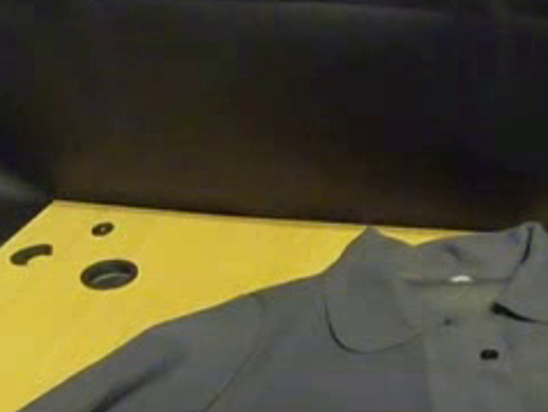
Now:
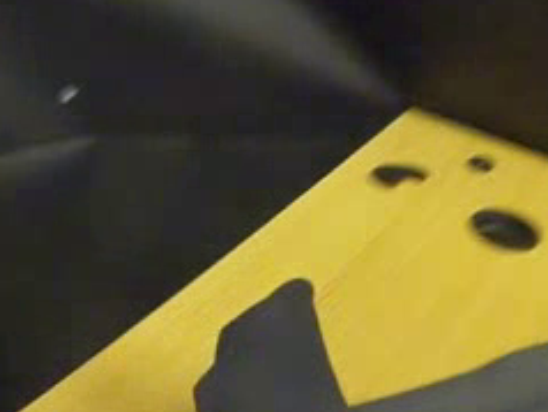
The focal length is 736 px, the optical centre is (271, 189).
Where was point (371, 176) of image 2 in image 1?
[10, 260]
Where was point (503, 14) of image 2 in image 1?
[59, 114]
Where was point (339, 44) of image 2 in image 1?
out of view
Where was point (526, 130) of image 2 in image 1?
[136, 194]
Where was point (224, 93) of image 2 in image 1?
out of view
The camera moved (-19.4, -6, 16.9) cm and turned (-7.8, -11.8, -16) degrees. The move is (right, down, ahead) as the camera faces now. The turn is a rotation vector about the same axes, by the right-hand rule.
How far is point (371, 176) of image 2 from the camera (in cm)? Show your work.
Same point in image 1: (10, 260)
Lens distortion: too large to triangulate
Depth ≈ 57.7 cm
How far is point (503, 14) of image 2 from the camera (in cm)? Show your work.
Same point in image 1: (59, 114)
Lens distortion: too large to triangulate
Depth ≈ 52.2 cm
